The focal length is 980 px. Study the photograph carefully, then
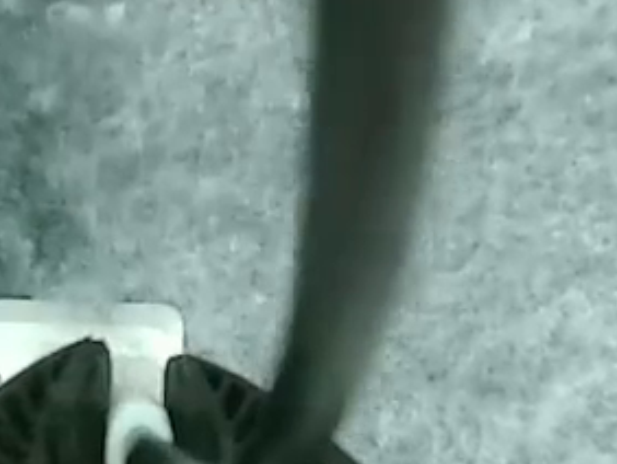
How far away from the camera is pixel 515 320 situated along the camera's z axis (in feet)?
0.520

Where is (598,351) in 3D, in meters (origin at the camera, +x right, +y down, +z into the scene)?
(0.045, 0.018, 0.159)

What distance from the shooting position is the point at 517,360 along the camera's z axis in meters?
0.160

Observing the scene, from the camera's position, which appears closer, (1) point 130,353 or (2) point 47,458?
(2) point 47,458

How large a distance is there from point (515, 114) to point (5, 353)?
8.3cm

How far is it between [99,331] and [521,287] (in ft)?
0.218

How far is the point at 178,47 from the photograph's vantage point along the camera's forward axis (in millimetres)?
151

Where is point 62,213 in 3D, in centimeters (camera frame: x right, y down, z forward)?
(-3.9, -0.3, 15.5)

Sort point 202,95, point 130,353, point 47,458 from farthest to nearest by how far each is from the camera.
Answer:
point 202,95 → point 130,353 → point 47,458

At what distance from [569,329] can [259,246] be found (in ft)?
0.164

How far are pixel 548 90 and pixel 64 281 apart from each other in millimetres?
81

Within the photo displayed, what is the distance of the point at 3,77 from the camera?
151 millimetres

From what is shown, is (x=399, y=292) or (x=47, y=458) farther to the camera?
(x=399, y=292)

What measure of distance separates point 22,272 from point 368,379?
5.8 cm

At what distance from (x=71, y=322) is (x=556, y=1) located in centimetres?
8.6

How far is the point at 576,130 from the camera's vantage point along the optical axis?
6.06 inches

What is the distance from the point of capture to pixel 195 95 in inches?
5.98

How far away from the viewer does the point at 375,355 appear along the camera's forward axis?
160 millimetres

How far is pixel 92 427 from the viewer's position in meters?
0.115

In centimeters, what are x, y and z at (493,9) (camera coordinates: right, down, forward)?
(2.8, -3.3, 15.1)

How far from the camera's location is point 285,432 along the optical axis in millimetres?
113

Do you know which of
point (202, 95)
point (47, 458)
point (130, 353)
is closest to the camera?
point (47, 458)
